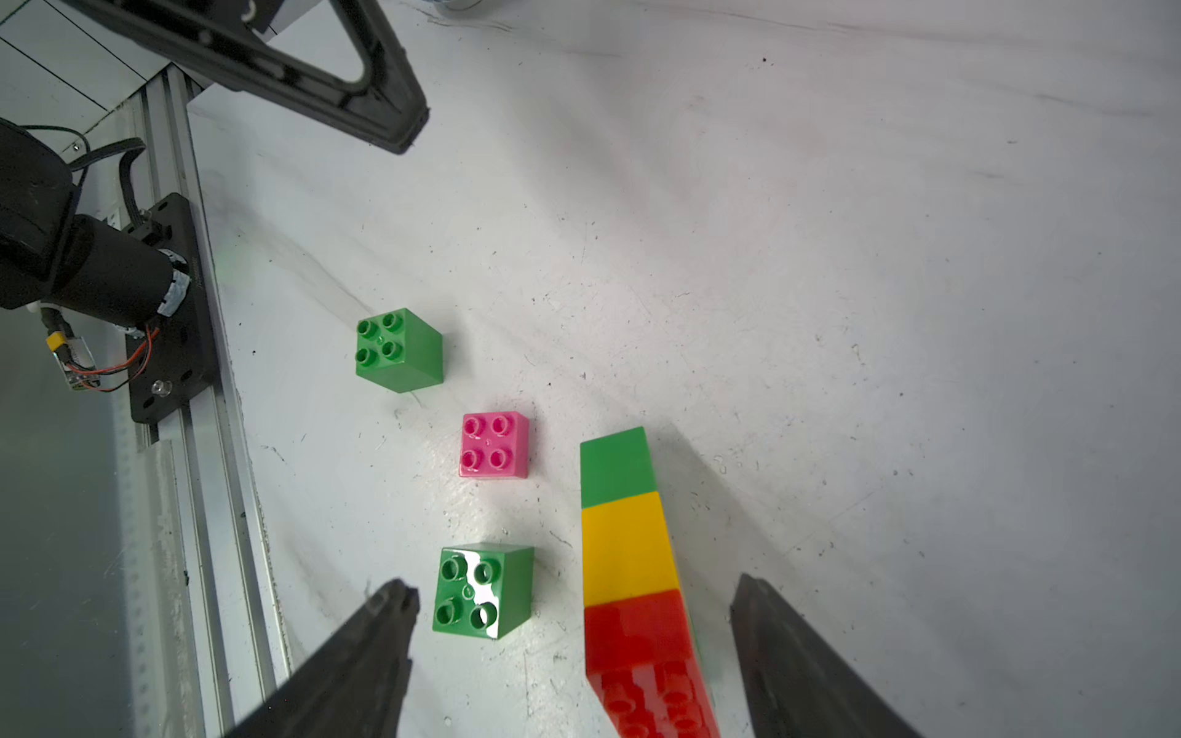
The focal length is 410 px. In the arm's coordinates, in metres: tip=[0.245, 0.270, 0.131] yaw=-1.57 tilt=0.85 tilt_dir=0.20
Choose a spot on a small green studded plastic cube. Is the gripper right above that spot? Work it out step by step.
Small green studded plastic cube: at (486, 572)
Going straight down, the gripper lands at: (607, 585)
Error right in the image ≈ -0.058 m
Error up in the image ≈ 0.001 m
Image right, in the arm's axes = (cos(yaw), sin(yaw)) = (cos(-1.57), sin(-1.57)) = (0.001, -1.000)
Image up, in the arm's axes = (-sin(yaw), cos(yaw)) = (1.000, 0.001)
Move = error right × image right + error up × image up = -0.058 × (0.001, -1.000) + 0.001 × (1.000, 0.001) = (0.001, 0.058) m
Goal = tip + move = (0.245, 0.270) + (0.001, 0.058) = (0.246, 0.328) m
Length of the move = √(0.001² + 0.058²) = 0.058 m
Lined up (within 0.02 m)? 0.058 ≥ 0.02, so no
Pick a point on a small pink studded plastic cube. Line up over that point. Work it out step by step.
Small pink studded plastic cube: at (494, 454)
Going straight down, the gripper lands at: (607, 585)
Error right in the image ≈ -0.064 m
Error up in the image ≈ 0.051 m
Image right, in the arm's axes = (cos(yaw), sin(yaw)) = (cos(-1.57), sin(-1.57)) = (0.001, -1.000)
Image up, in the arm's axes = (-sin(yaw), cos(yaw)) = (1.000, 0.001)
Move = error right × image right + error up × image up = -0.064 × (0.001, -1.000) + 0.051 × (1.000, 0.001) = (0.051, 0.064) m
Goal = tip + move = (0.245, 0.270) + (0.051, 0.064) = (0.296, 0.334) m
Length of the move = √(0.051² + 0.064²) = 0.082 m
Lined up to begin with (within 0.02 m)? 0.082 ≥ 0.02, so no
